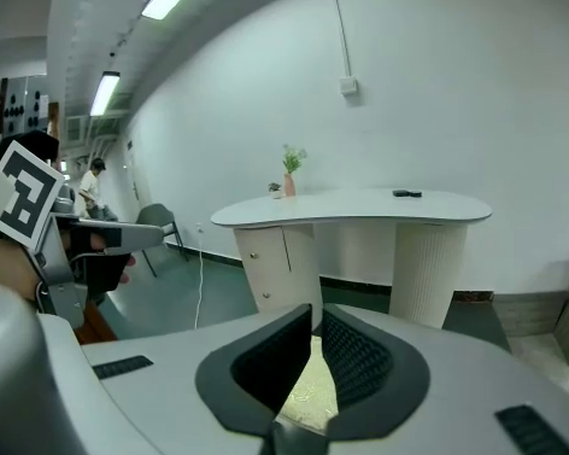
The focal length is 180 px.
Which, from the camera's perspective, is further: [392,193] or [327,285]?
[327,285]

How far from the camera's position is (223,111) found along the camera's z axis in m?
1.265

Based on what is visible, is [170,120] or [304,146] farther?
[170,120]

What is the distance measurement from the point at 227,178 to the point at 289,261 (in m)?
1.005

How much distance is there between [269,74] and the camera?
3.187 feet

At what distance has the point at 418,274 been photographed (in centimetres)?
53.7

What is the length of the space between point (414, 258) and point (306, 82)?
1.077 metres

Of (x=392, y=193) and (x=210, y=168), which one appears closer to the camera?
(x=392, y=193)

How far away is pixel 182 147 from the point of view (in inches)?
66.12

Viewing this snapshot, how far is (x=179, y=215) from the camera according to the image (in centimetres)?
213.7

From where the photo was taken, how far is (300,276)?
0.842 meters

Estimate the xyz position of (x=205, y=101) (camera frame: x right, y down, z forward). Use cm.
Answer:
(-70.6, -103.3, 133.1)

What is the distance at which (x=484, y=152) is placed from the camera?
513 millimetres

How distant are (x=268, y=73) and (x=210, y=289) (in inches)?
69.96

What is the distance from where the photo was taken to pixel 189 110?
1.464 m

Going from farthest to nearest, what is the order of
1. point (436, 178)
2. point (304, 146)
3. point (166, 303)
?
point (166, 303) > point (304, 146) > point (436, 178)

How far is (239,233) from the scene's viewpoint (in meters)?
0.759

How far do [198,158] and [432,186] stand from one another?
183.4 centimetres

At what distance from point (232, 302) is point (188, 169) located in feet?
4.301

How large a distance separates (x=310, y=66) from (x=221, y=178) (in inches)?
42.35

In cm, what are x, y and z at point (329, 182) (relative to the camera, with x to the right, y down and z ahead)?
(26.3, -26.5, 103.3)

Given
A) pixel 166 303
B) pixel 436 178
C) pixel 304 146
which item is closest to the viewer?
pixel 436 178

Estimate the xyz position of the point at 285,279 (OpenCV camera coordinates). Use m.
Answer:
(-0.001, 0.232, 0.812)
